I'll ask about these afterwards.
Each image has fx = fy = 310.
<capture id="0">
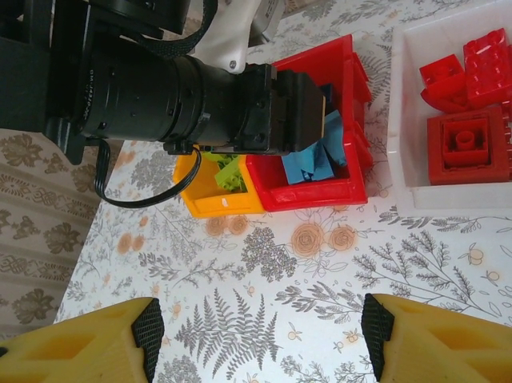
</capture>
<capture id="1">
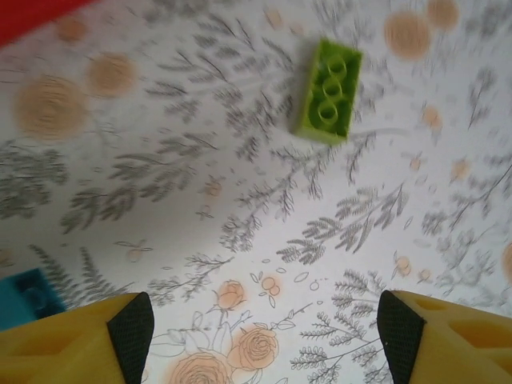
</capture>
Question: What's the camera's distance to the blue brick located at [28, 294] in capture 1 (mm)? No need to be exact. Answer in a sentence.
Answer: Its depth is about 163 mm.

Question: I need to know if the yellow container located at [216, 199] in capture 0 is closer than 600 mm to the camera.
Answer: Yes

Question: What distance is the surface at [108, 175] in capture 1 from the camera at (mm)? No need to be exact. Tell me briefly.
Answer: 194 mm or so.

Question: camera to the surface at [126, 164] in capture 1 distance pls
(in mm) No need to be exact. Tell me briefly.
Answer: Around 196 mm.

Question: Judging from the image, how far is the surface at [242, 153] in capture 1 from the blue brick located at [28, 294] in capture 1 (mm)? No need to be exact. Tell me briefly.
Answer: Best guess: 145 mm.

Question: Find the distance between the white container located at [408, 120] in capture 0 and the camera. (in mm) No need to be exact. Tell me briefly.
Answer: Approximately 292 mm.

